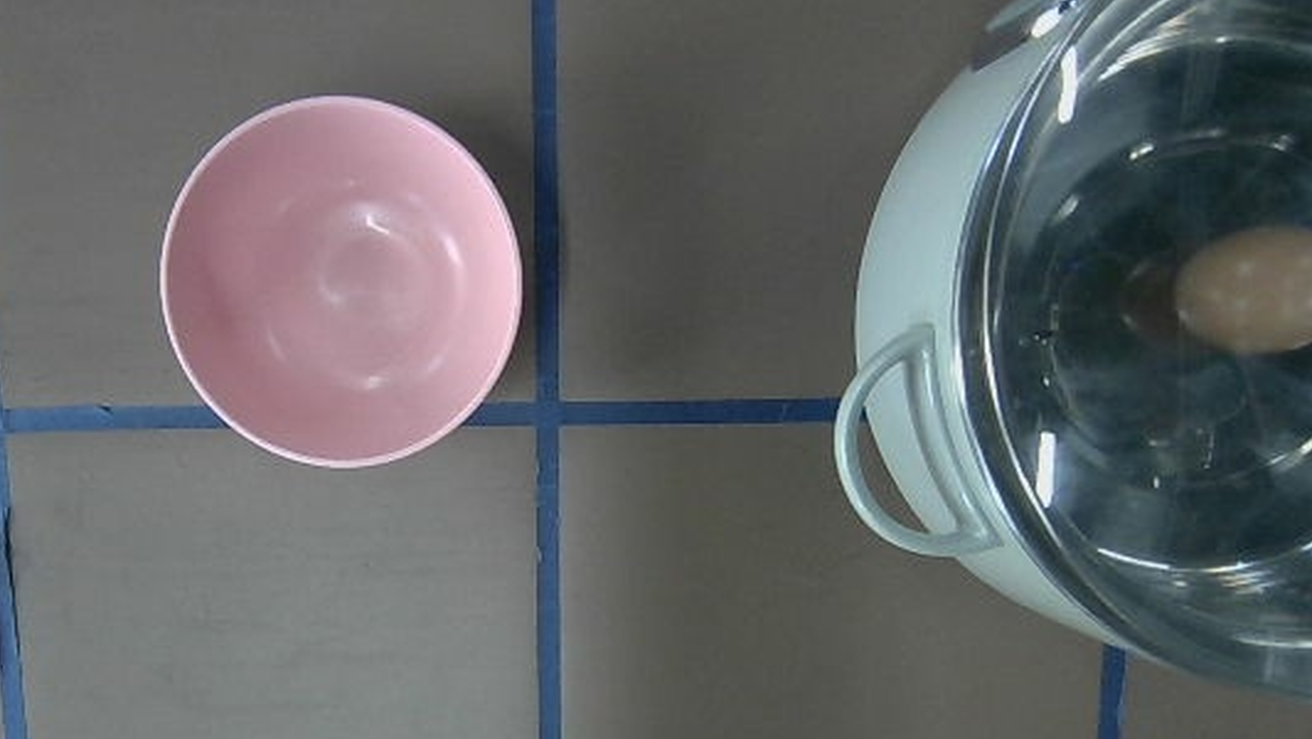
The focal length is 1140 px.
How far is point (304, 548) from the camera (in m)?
0.492
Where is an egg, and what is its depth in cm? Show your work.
Location: (1246, 291)
Edges: (1244, 232), (1244, 353)
Size in the image = 353 - 232 = 121 px
Actual size ~ 4.2 cm
Distance from the camera = focal length * actual size / size in the image = 1140 * 4.2 / 121 = 39.6 cm
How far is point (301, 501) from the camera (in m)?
0.489
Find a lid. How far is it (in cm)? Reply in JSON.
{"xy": [1136, 269], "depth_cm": 41.3}
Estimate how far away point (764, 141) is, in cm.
45.6
